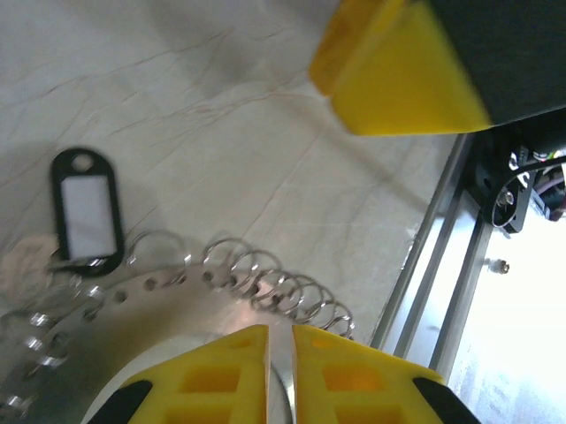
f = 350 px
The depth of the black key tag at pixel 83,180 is 12.7 cm.
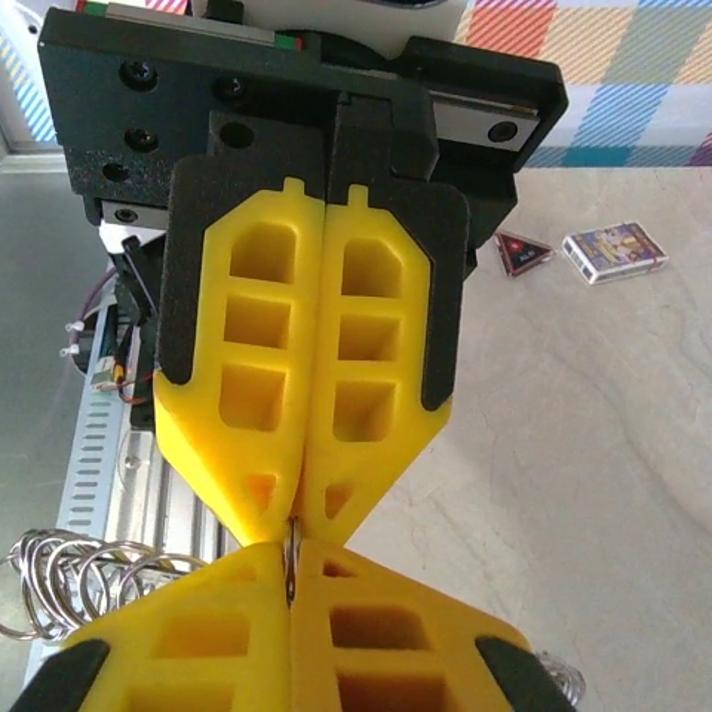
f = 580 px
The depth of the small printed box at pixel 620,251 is 61.2 cm.
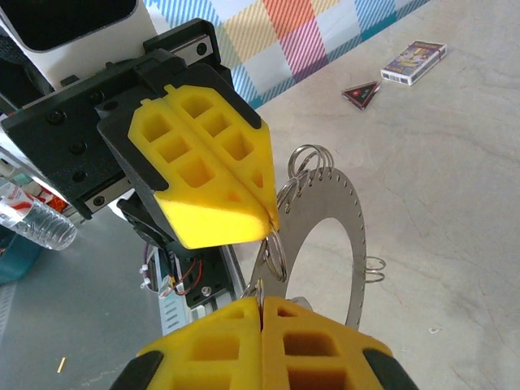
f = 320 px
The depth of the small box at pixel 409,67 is 52.0 cm.
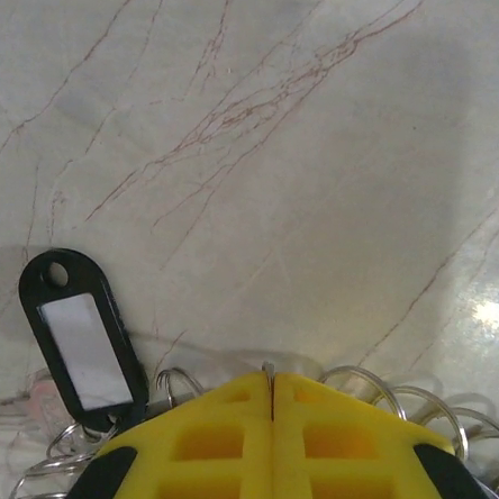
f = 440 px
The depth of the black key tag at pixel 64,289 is 10.3 cm.
